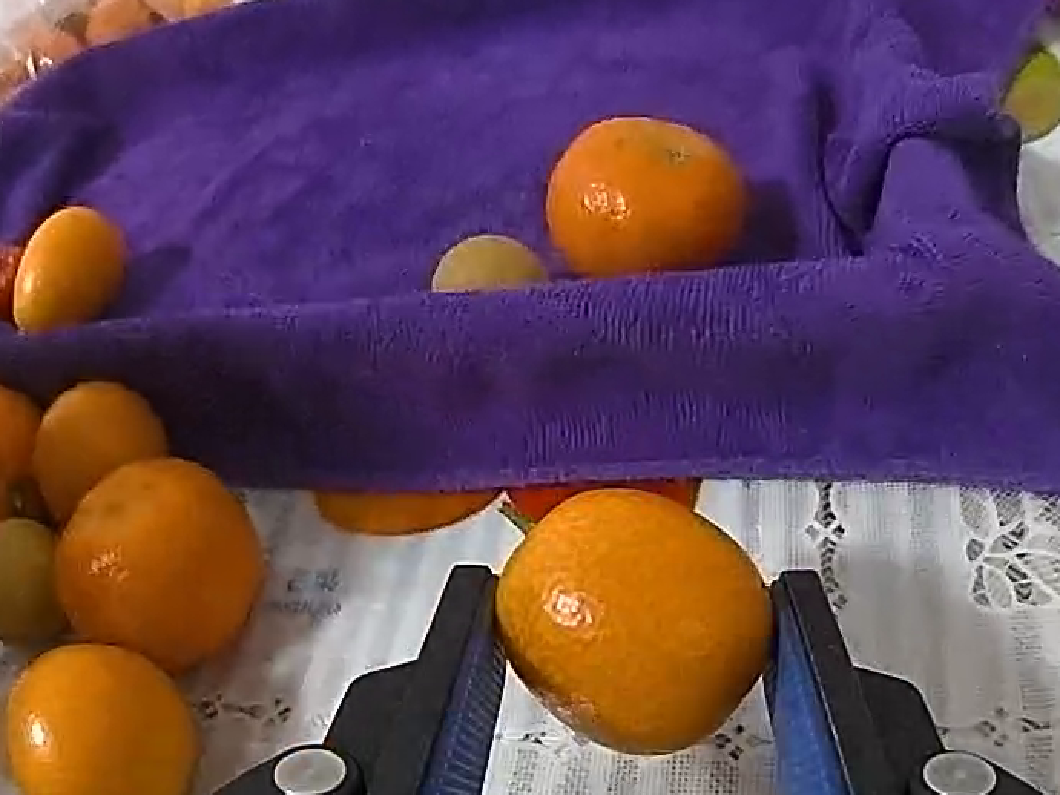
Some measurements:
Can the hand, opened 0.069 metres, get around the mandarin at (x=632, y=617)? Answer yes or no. Yes.
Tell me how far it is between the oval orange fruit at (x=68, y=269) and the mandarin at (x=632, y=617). About 21.4 centimetres.
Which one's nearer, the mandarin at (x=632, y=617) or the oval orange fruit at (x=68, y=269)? I'd say the mandarin.
